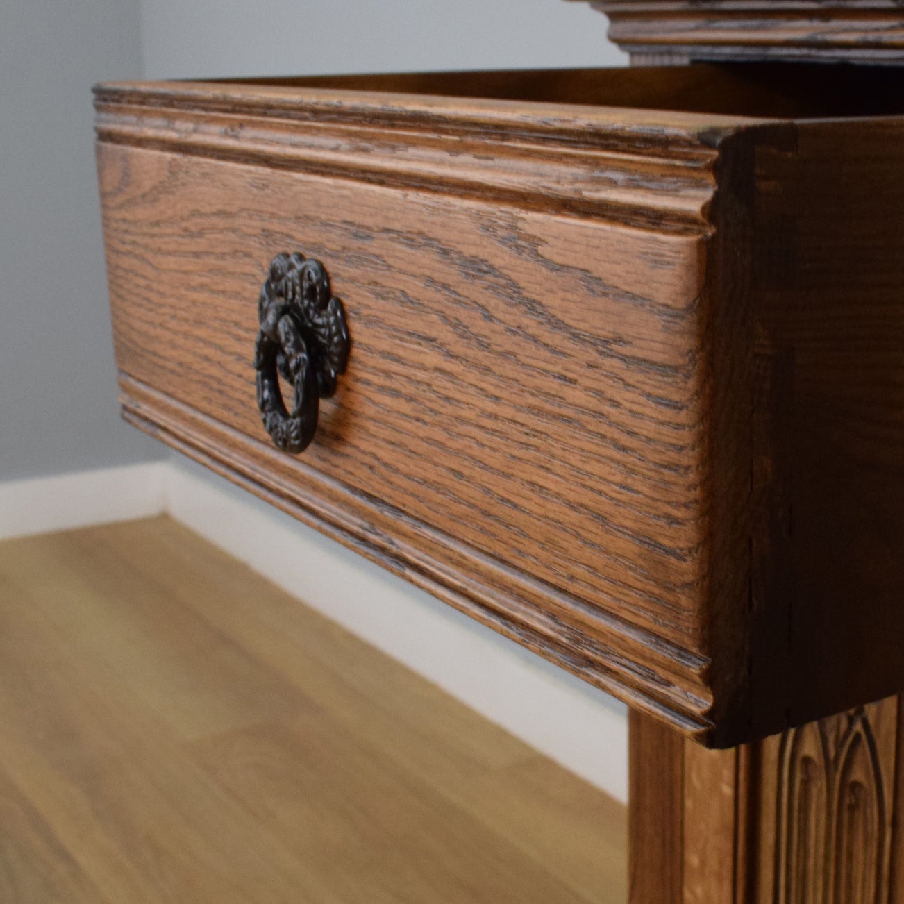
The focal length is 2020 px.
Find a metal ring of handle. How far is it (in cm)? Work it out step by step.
Pixel: (298, 347)
Endpoints: (292, 453), (300, 255)
Apparent span = sqrt((300 - 292)^2 + (453 - 255)^2) = 198 px
Actual span ≈ 6.3 cm
Depth = focal length * actual span / apparent span = 2020 * 6.3 / 198 = 64.3 cm
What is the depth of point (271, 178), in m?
0.643
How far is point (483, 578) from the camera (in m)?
0.584
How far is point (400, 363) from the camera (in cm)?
59.7
